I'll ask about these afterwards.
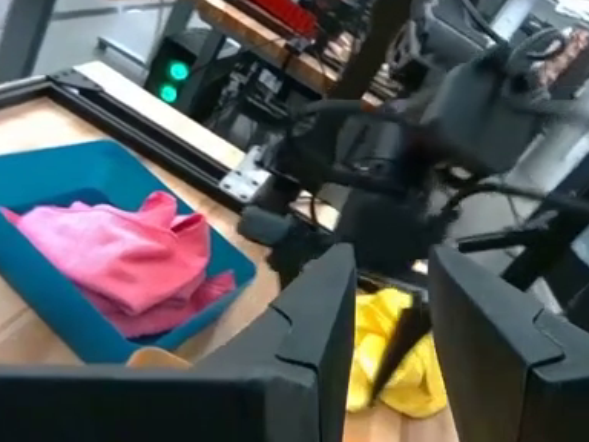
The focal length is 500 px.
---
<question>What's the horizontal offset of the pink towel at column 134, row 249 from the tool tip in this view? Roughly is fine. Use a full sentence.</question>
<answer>The left/right gap between the gripper fingers and the pink towel at column 134, row 249 measures 219 millimeters to the left.</answer>
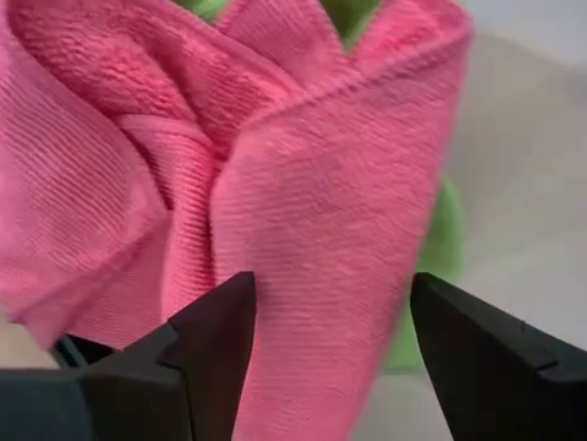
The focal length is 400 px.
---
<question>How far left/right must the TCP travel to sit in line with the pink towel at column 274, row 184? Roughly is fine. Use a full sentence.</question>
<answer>The lateral offset of the pink towel at column 274, row 184 from the gripper fingertips is 17 millimeters to the left.</answer>
